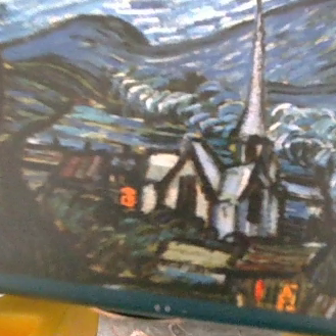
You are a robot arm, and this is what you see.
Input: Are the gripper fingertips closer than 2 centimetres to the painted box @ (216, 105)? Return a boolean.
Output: False
